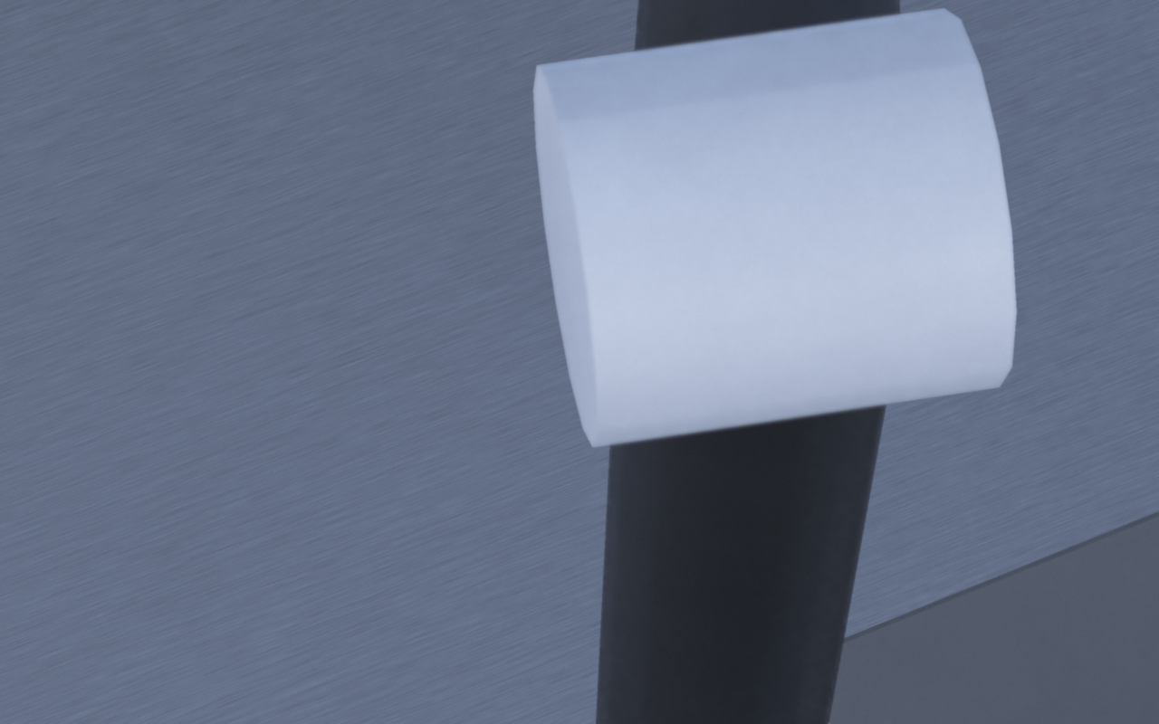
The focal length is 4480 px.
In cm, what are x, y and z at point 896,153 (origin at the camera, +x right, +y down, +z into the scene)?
(4.6, -3.0, 64.4)

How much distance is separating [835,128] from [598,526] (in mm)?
1469

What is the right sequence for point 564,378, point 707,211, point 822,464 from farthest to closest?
1. point 564,378
2. point 822,464
3. point 707,211

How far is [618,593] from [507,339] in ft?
4.537

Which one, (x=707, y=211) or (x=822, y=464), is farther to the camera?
(x=822, y=464)

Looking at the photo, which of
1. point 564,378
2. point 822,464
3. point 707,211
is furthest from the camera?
point 564,378

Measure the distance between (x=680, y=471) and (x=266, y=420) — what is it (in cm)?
143.7

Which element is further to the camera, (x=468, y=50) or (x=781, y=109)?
(x=468, y=50)

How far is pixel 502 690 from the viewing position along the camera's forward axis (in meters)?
2.072

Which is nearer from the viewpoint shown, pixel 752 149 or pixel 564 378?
pixel 752 149

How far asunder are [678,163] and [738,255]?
0.052 ft

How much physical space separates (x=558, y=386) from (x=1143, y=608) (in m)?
1.031

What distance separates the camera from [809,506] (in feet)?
2.345

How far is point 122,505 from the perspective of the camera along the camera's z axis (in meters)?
2.112

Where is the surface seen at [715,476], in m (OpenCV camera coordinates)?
(0.021, 0.018, 0.701)

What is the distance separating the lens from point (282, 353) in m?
2.150

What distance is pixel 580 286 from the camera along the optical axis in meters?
0.648

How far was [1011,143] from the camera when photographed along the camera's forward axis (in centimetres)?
220.7

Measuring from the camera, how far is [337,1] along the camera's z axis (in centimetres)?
223.9

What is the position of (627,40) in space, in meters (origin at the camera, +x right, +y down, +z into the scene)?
(0.024, -0.160, 2.231)

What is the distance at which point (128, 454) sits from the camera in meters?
2.124

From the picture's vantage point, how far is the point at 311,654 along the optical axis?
2.079m
